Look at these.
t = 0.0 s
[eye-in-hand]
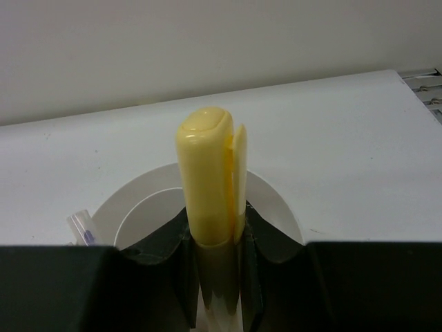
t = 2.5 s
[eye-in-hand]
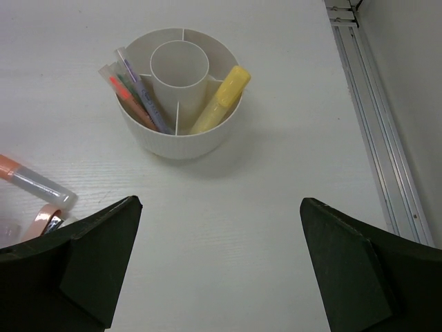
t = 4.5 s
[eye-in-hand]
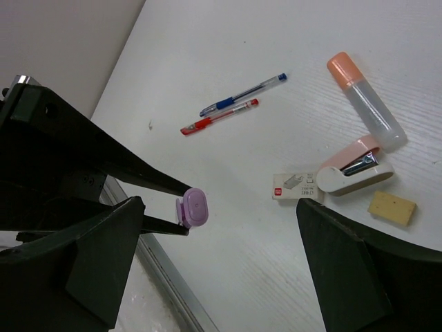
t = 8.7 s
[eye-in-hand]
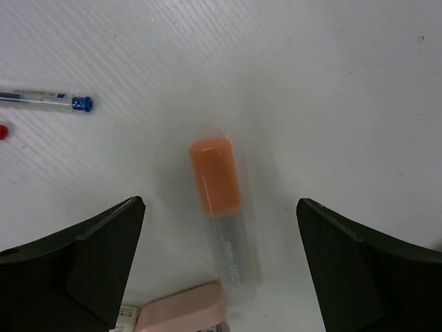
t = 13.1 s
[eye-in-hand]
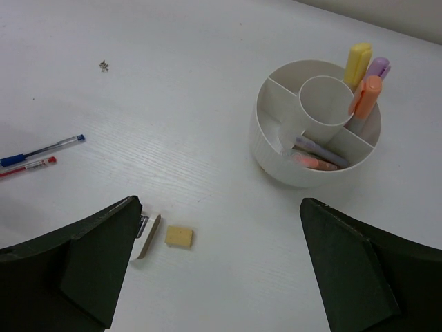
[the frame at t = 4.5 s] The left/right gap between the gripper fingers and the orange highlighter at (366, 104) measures 146 mm right.
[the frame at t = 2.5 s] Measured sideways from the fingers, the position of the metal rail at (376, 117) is 269 mm right.
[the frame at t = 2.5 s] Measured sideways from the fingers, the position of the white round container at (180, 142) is 42 mm left.
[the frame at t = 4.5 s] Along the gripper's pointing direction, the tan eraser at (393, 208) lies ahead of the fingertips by 45 mm.
